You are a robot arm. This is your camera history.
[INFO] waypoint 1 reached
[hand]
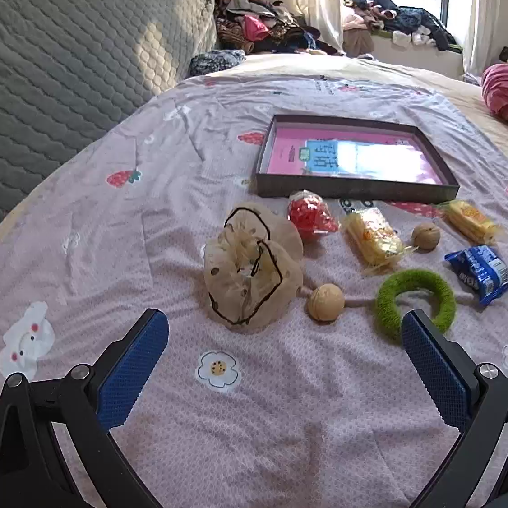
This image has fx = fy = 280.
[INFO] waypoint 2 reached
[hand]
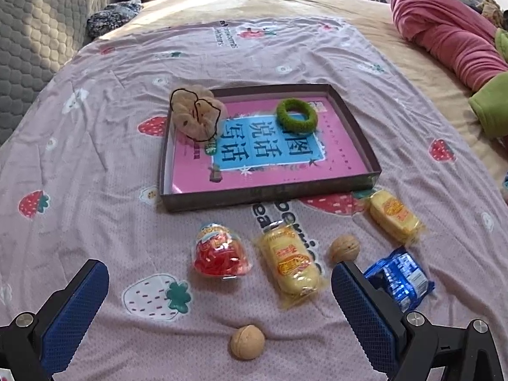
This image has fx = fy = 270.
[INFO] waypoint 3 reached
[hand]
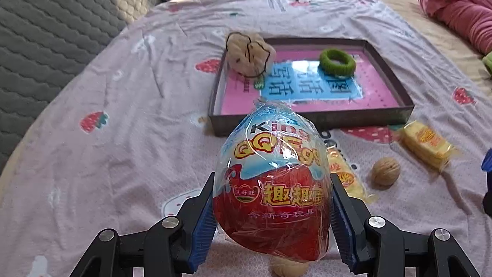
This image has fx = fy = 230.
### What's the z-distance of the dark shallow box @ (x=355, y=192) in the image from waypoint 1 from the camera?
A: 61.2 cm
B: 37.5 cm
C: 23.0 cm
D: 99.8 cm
B

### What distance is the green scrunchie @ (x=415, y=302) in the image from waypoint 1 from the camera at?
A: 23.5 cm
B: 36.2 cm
A

